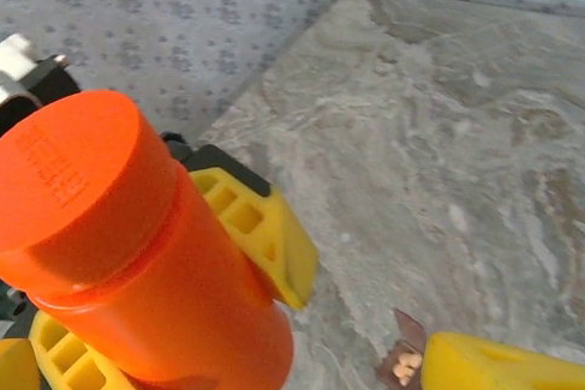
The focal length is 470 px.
Input: The bottle at <140, 276>: offset from the fingertips, in the hand frame? In inches, please.
Output: 0.7 left, then 0.4 up, then 0.5 forward
